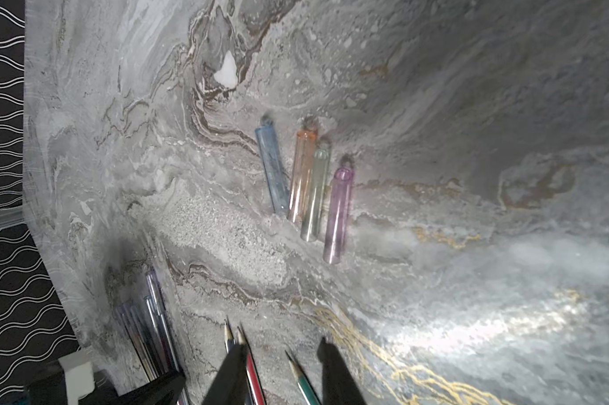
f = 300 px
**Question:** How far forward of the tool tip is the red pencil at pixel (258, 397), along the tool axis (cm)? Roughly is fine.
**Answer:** 9 cm

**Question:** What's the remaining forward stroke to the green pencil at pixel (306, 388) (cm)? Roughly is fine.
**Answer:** 6 cm

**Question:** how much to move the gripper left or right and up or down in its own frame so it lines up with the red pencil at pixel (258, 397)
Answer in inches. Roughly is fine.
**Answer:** left by 1 in, then down by 7 in

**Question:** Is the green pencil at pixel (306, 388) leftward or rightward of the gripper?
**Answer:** right

